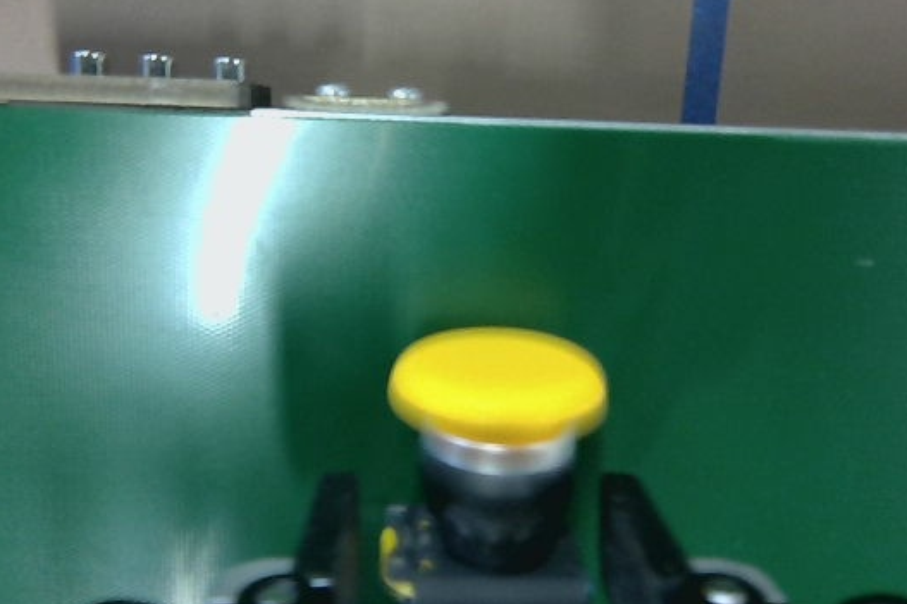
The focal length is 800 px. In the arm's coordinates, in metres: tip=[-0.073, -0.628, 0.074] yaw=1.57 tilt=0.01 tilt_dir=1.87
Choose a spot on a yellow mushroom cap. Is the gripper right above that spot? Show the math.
Yellow mushroom cap: pixel (499, 388)
Spot straight below the gripper: (489, 516)
Error right in the picture ≈ 0.001 m
Error up in the picture ≈ 0.031 m
Picture right, in the arm's axes = (cos(yaw), sin(yaw)) = (cos(1.57), sin(1.57)) = (0.001, 1.000)
Picture up, in the arm's axes = (-sin(yaw), cos(yaw)) = (-1.000, 0.001)
Move = error right * picture right + error up * picture up = 0.001 * (0.001, 1.000) + 0.031 * (-1.000, 0.001) = (-0.031, 0.001) m
Target = tip + move = (-0.073, -0.628) + (-0.031, 0.001) = (-0.104, -0.627) m
Length of the move = sqrt((-0.031)^2 + 0.001^2) = 0.031 m
Lined up (within 0.02 m)? 0.031 >= 0.02, so no
